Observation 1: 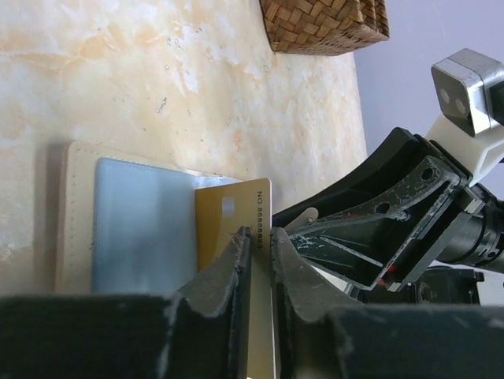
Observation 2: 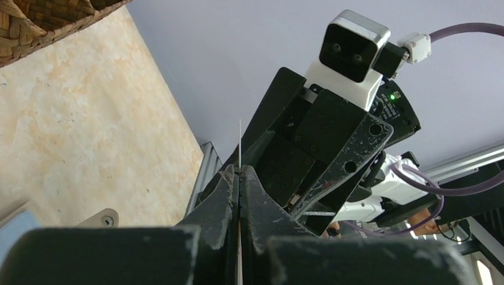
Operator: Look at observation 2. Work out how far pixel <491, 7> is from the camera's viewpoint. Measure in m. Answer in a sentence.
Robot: Pixel <491, 7> lies at roughly 0.643 metres from the camera.
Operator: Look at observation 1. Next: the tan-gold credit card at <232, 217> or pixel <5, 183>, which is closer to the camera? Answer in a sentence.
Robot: Comparing the tan-gold credit card at <232, 217> with pixel <5, 183>, the nearer to the camera is pixel <5, 183>.
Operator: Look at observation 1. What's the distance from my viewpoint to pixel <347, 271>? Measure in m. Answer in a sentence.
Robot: Looking through the camera, pixel <347, 271> is about 0.240 metres away.
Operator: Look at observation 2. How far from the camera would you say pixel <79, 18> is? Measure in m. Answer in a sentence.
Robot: From the lens, pixel <79, 18> is about 0.300 metres away.
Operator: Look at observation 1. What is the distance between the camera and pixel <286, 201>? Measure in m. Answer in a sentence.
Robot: From where the picture was taken, pixel <286, 201> is about 0.299 metres away.
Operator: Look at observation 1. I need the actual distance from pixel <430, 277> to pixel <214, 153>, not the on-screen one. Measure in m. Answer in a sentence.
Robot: The straight-line distance between pixel <430, 277> and pixel <214, 153> is 0.368 metres.
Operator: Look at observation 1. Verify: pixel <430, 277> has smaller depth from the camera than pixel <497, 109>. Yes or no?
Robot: no
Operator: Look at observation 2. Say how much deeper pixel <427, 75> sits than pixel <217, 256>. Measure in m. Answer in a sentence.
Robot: Measured from the camera, pixel <427, 75> sits behind pixel <217, 256> by 0.653 metres.
